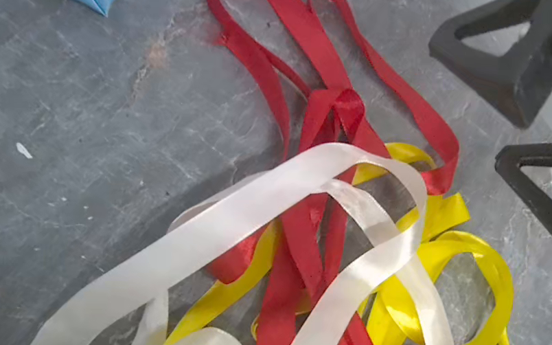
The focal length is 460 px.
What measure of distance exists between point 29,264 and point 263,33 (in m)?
0.184

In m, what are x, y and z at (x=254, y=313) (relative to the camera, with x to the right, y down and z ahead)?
(-0.009, 0.071, 0.249)

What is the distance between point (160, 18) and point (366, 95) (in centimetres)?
13.6

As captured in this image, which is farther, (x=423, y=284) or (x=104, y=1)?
(x=104, y=1)

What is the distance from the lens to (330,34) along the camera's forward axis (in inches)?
13.45

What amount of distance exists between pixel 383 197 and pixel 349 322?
0.293 feet

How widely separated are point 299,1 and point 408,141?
115mm

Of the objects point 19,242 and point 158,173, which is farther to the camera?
point 158,173

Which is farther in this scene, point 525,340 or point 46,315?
point 525,340

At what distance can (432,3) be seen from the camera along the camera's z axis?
388 mm

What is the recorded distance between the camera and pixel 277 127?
0.299m

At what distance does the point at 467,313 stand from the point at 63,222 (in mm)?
236

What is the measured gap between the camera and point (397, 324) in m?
0.257

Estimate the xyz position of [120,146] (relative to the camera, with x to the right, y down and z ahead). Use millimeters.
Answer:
(-77, -11, 269)

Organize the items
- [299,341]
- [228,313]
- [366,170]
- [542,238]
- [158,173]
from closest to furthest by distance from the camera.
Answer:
[299,341], [228,313], [158,173], [366,170], [542,238]

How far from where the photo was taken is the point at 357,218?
27.3cm

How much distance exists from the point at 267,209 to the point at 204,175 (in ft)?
0.170

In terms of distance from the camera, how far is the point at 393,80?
1.108ft

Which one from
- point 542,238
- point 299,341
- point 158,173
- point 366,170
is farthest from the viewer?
point 542,238

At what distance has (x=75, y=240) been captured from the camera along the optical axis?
24.5 centimetres

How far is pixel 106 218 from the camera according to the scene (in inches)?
9.95

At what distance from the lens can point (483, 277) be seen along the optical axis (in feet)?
0.965

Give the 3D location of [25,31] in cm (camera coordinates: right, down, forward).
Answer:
(-12.2, -6.5, 28.1)
